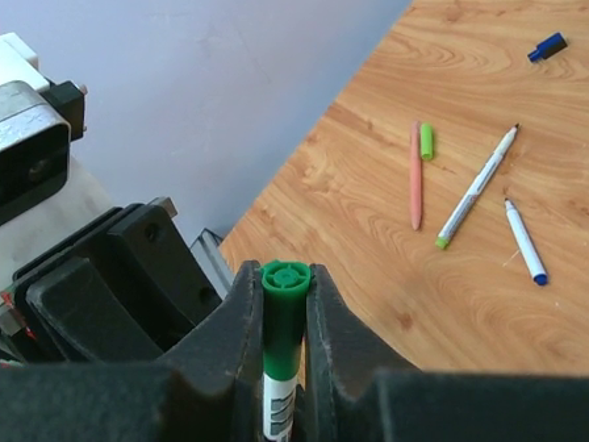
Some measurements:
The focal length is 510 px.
Q: Depth to pixel (379,255), please. Report lengths in centimetres. No need to be exact. Return JSON.
A: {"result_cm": 51}
Q: I want to know how far pixel (103,149) is from the camera. Report lengths in centimetres. No need to be exact. Return JSON.
A: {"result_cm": 68}
Q: Tell me how far into the scene pixel (383,15) sits, measured from the camera. Report lengths in centimetres. No need to be exact. Return JSON.
A: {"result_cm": 76}
Q: What distance is pixel (76,258) from the camera at, in centimetres? No need to be exact. Return JSON.
A: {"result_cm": 18}
Q: So how far is pixel (379,255) from pixel (200,326), in centimetres? No need to be exact. Return JSON.
A: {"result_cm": 42}
Q: Estimate how far from the lens pixel (168,259) is. Report lengths in centimetres. No need to be exact. Return JSON.
A: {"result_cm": 19}
Q: Depth-wise, which is further back, pixel (200,326) or pixel (167,169)? Return JSON.
A: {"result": "pixel (167,169)"}
Q: Taking depth into account, what's the distance between pixel (167,169) and pixel (76,258), in centimetres? No need to be exact. Return JSON.
A: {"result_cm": 57}
